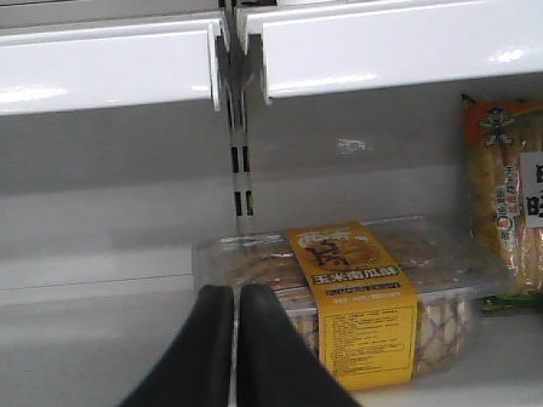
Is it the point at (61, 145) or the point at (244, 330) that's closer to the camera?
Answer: point at (244, 330)
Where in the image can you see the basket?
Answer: not in this picture
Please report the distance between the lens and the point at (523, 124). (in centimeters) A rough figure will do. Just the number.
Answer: 57
